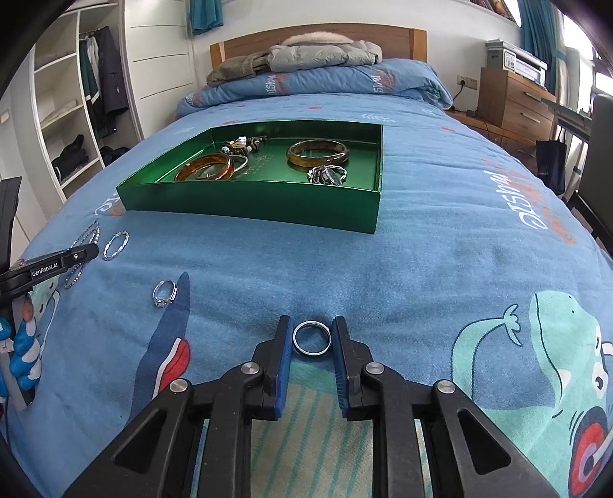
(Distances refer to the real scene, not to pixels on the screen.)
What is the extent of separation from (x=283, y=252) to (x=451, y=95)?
190.2 centimetres

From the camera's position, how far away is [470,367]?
0.091 metres

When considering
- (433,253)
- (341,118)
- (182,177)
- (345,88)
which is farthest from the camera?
(345,88)

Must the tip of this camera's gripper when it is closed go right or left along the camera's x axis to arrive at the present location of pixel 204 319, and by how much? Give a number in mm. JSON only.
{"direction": "left", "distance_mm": 63}

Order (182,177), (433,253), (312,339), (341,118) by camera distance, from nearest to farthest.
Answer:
1. (312,339)
2. (433,253)
3. (182,177)
4. (341,118)

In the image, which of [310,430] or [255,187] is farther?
[255,187]

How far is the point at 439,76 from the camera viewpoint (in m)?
1.110

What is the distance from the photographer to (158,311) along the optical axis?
127 millimetres

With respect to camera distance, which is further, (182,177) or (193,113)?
(193,113)

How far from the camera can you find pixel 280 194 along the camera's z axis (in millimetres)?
164

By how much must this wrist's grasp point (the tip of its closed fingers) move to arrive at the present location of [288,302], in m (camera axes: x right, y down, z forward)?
(-0.014, -0.014, 0.000)

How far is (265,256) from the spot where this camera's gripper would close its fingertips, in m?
0.057

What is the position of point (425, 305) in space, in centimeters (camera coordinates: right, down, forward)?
(6.4, 2.5, 12.1)

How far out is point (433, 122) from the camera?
1.647ft

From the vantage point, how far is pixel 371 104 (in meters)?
0.668

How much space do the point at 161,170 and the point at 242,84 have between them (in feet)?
3.628

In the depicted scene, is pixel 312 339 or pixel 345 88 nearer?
pixel 312 339

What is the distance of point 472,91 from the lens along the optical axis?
1104 mm

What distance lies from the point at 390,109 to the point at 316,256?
710mm

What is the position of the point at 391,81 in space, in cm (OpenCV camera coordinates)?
(39.7, -90.1, 88.3)

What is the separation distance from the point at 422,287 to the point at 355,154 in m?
0.214

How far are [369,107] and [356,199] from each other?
25.60 inches

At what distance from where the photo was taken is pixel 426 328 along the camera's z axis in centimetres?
11.1

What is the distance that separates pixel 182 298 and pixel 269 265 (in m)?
0.061

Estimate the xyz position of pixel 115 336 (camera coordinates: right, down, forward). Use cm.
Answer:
(-13.5, 5.2, 11.4)

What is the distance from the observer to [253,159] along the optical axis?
11.10 inches

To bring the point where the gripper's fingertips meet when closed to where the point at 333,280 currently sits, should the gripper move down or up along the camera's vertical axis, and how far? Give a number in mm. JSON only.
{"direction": "up", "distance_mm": 25}
